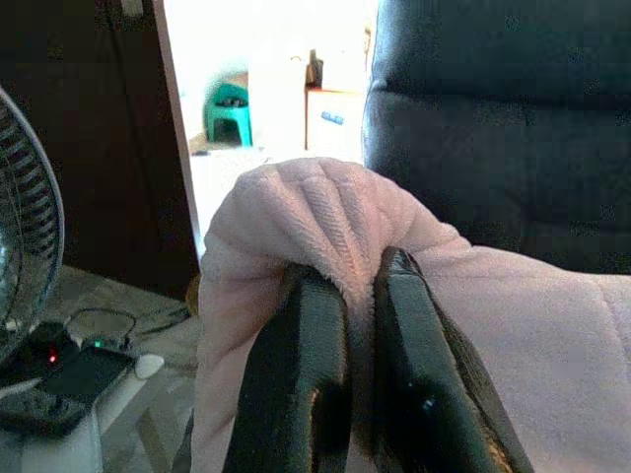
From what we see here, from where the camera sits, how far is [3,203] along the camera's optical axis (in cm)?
33.0

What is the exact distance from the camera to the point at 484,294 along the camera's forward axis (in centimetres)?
10.3

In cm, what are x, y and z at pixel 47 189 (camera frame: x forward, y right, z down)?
(33.6, -22.9, -4.0)

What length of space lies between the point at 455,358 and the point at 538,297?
2.10 inches

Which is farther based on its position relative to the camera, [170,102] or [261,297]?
[170,102]

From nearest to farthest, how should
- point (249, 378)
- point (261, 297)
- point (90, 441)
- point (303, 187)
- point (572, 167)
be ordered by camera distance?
point (249, 378) → point (303, 187) → point (261, 297) → point (90, 441) → point (572, 167)

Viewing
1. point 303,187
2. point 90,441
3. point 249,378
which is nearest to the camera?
point 249,378

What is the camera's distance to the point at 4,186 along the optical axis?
32.4 cm

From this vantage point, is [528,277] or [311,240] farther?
[528,277]

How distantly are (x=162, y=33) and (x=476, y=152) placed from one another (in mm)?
746

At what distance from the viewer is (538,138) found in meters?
0.662

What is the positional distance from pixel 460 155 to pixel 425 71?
0.521 feet

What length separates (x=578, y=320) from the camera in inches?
3.88

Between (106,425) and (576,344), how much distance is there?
2.132 ft

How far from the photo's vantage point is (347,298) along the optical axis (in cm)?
7.2

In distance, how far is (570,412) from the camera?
0.089 m

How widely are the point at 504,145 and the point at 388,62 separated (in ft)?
0.818

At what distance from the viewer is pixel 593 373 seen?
0.092m

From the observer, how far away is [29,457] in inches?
18.98

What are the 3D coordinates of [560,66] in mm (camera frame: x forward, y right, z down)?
(627, 379, -269)

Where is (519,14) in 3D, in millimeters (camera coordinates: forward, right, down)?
(620, 310, -347)

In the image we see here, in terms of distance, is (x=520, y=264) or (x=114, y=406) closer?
(x=520, y=264)
